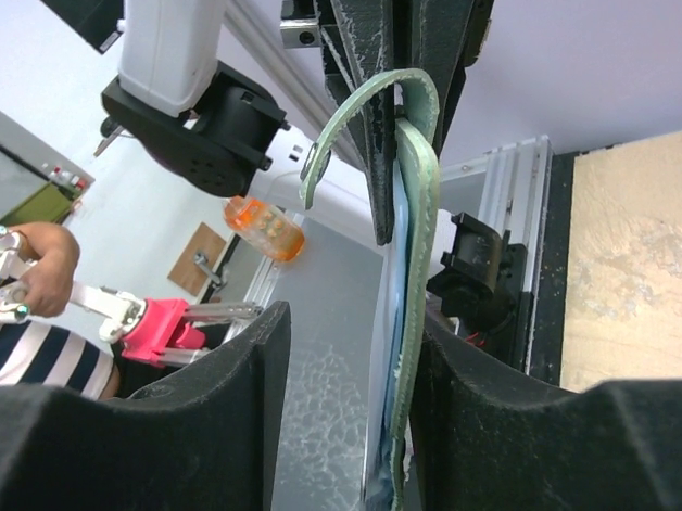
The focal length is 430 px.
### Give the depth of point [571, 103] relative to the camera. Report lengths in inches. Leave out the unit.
22.3

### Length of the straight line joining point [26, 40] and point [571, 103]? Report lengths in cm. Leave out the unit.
259.1

